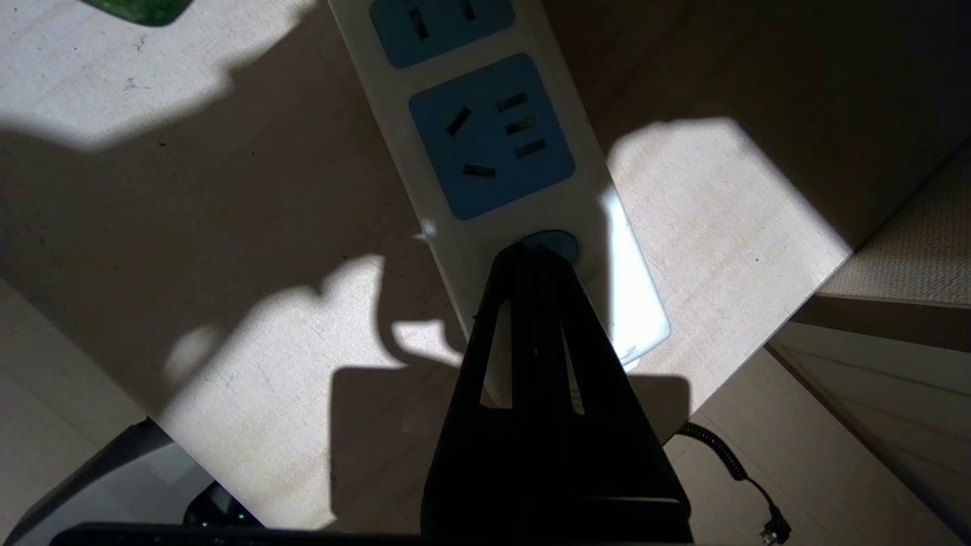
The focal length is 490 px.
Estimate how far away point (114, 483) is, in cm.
49.9
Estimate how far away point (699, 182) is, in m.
0.19
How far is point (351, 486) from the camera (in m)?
0.18
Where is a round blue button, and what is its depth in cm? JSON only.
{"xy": [558, 243], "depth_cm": 12.6}
